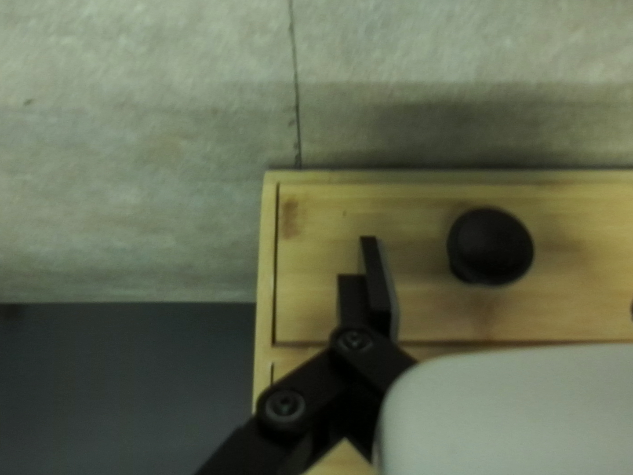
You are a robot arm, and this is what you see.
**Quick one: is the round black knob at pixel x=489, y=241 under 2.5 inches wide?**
yep

